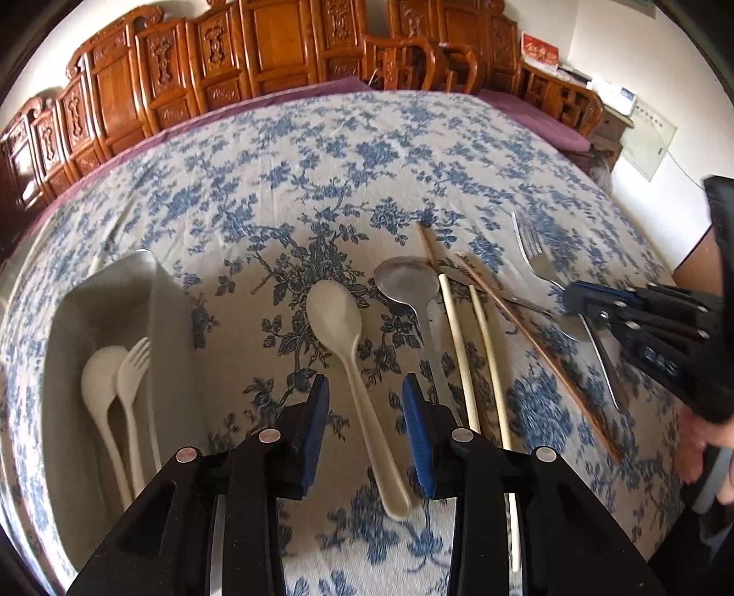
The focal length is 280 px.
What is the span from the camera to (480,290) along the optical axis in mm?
192

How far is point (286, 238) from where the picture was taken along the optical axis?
21.5 cm

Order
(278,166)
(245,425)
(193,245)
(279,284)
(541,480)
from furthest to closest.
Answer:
(278,166) → (193,245) → (279,284) → (245,425) → (541,480)

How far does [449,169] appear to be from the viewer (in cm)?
27.9

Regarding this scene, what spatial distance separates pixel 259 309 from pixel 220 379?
2.14 inches

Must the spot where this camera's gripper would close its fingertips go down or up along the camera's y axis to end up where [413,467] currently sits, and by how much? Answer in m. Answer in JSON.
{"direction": "down", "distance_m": 0.048}

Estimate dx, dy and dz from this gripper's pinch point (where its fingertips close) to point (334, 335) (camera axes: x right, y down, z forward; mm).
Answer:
(-18, -21, 30)

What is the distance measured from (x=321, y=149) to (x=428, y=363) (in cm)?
27.9

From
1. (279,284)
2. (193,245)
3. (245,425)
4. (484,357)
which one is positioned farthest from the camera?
(193,245)

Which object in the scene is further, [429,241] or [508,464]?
[429,241]

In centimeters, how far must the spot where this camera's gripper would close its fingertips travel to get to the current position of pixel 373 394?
2.7

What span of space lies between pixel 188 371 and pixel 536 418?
0.21 m

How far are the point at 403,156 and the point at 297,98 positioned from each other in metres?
0.73

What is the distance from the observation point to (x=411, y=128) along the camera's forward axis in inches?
13.36

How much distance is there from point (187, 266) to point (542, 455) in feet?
0.84

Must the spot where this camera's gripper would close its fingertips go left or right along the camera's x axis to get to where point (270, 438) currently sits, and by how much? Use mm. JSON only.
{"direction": "left", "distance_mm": 29}

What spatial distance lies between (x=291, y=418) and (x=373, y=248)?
5.96 inches

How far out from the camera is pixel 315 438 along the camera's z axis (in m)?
0.09

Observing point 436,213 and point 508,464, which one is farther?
point 436,213

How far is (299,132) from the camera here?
329 millimetres

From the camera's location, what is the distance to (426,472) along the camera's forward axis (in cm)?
6.7

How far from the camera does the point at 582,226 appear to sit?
0.804 feet

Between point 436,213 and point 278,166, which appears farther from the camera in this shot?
point 278,166

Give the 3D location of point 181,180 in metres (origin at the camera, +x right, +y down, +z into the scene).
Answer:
(-0.238, -0.169, 0.278)

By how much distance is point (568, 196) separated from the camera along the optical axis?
27.6 cm

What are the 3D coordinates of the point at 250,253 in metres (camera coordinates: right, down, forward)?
(-0.092, -0.046, 0.208)

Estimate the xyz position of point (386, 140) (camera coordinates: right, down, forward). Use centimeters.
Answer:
(2.6, -21.9, 31.2)
